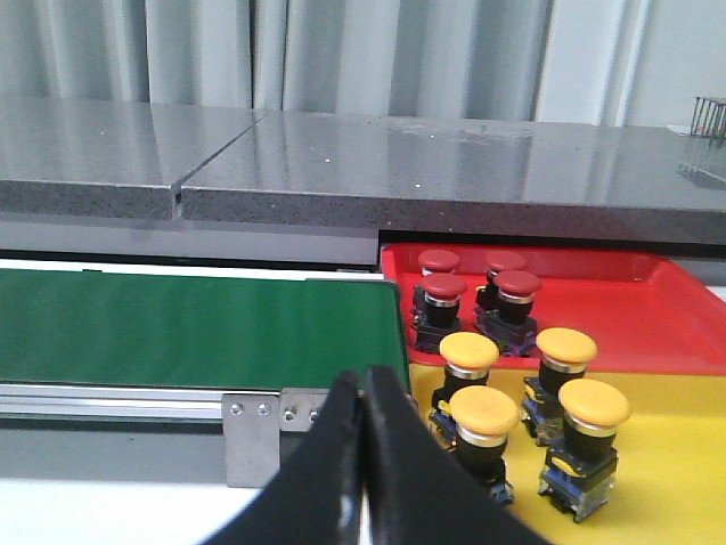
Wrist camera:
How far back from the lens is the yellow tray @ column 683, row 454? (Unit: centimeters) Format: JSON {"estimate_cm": 39.2}
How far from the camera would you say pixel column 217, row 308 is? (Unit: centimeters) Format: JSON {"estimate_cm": 41.3}
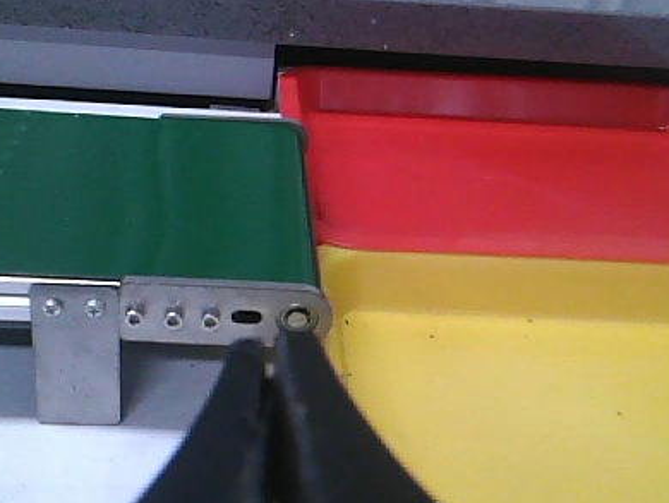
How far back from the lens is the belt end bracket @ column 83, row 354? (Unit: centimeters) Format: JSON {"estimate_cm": 32.9}
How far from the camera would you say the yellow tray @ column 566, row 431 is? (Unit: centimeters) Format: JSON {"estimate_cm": 37.4}
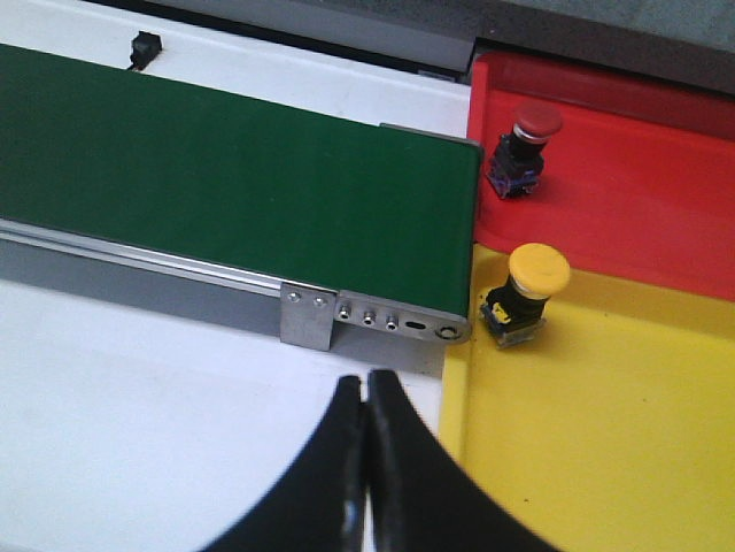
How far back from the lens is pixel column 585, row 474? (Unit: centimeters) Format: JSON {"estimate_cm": 34.8}
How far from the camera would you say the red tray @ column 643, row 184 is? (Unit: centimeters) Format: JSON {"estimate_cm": 51.1}
